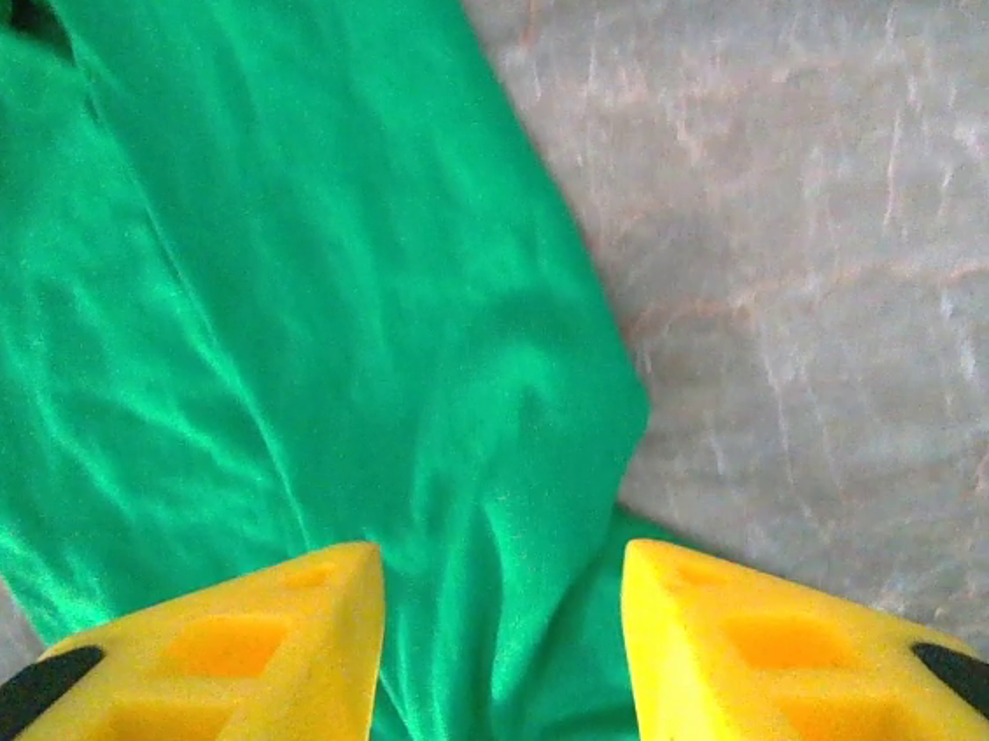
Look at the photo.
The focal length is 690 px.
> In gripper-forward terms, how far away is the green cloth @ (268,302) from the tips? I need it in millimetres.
around 113mm
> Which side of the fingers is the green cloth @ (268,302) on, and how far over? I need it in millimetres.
68mm to the left
